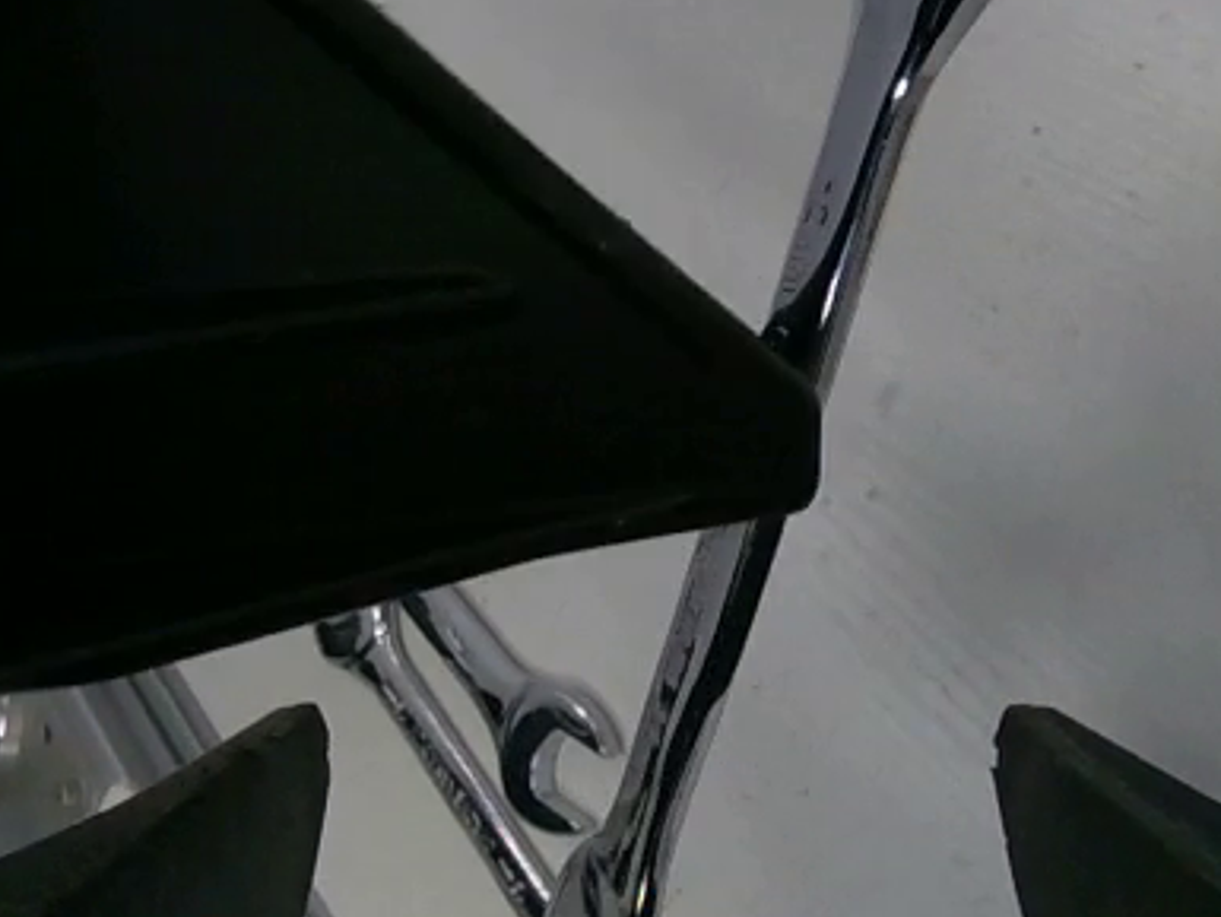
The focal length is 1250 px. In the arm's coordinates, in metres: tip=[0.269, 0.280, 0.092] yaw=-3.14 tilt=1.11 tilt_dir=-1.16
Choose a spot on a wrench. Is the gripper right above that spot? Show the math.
Wrench: at (534, 709)
Spot straight below the gripper: (1008, 719)
Offset right in the picture ~ -0.118 m
Offset up in the picture ~ 0.002 m
Picture right, in the arm's axes = (cos(yaw), sin(yaw)) = (cos(-3.14), sin(-3.14)) = (-1.000, -0.002)
Picture up, in the arm's axes = (-sin(yaw), cos(yaw)) = (0.002, -1.000)
Move = offset right * picture right + offset up * picture up = -0.118 * (-1.000, -0.002) + 0.002 * (0.002, -1.000) = (0.118, -0.002) m
Target = tip + move = (0.269, 0.280) + (0.118, -0.002) = (0.387, 0.278) m
Distance to move = sqrt(0.118**2 + (-0.002)**2) = 0.118 m
Lined up (within 0.02 m)? 0.118 >= 0.02, so no
